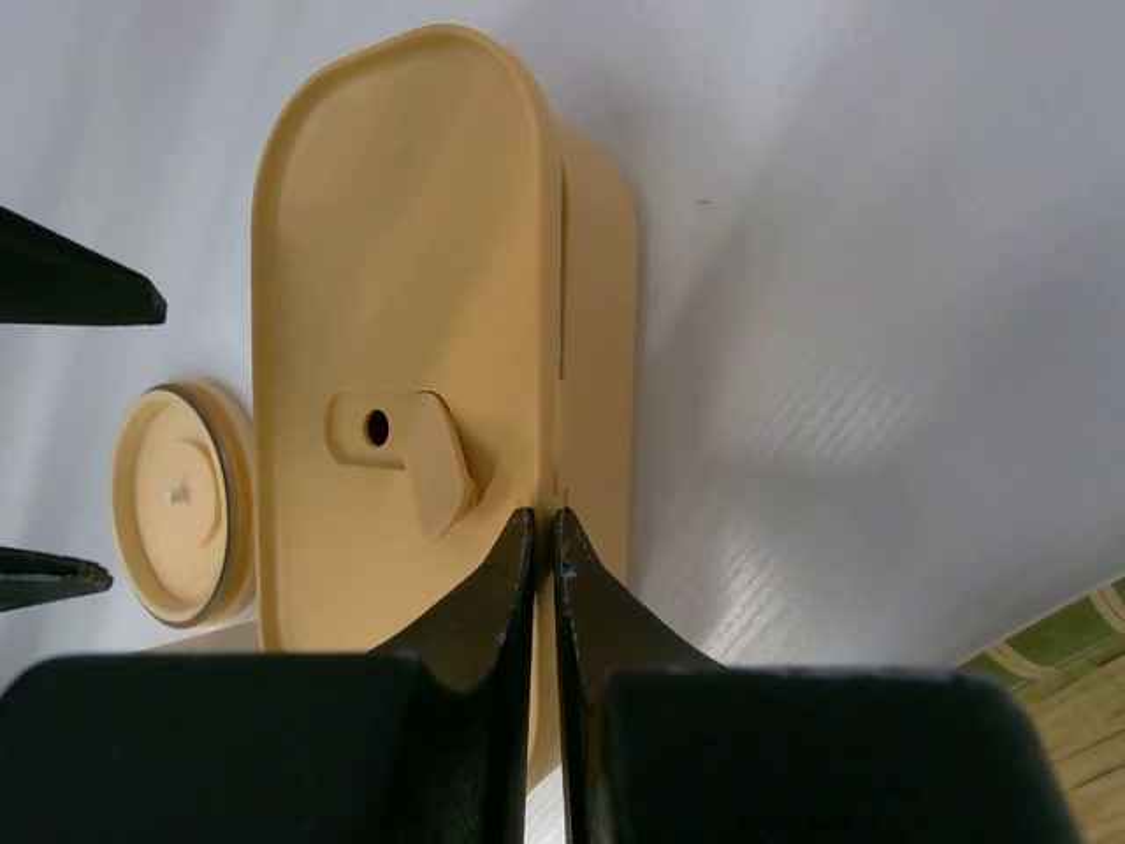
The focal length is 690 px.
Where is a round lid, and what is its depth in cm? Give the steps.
Position in the image: (181, 461)
Edges: (178, 382), (186, 626)
Span in the image = sqrt((186 - 178)^2 + (626 - 382)^2) = 244 px
Real span ≈ 10.8 cm
Depth = focal length * real span / span in the image = 690 * 10.8 / 244 = 30.5 cm
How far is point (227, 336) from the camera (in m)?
0.30
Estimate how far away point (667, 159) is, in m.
0.18
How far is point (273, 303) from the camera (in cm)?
19.5
